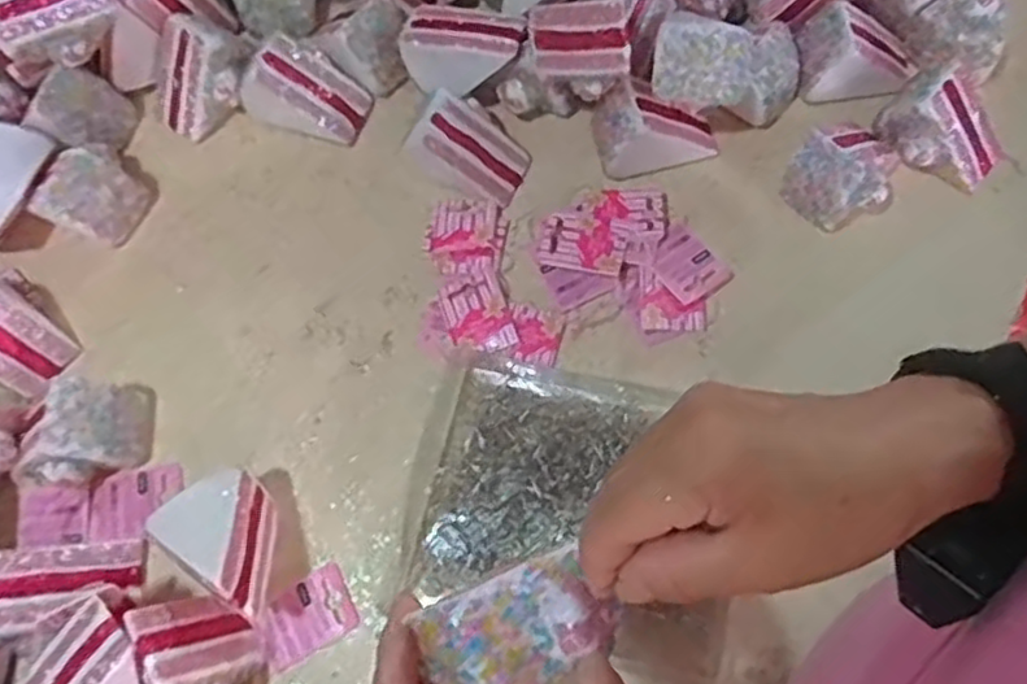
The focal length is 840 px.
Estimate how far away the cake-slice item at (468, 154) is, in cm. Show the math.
Edge pixels: (416, 121), (523, 181)
Physical size ≈ 9.0 cm
Size in pixels = √((523 − 416)² + (181 − 121)²) = 123 px
Depth = focal length × physical size / size in pixels = 840 × 9.0 / 123 = 61.5 cm
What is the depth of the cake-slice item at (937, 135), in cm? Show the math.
Edge pixels: (905, 87), (990, 172)
Physical size ≈ 8.9 cm
Size in pixels = √((990 − 905)² + (172 − 87)²) = 120 px
Depth = focal length × physical size / size in pixels = 840 × 8.9 / 120 = 62.3 cm
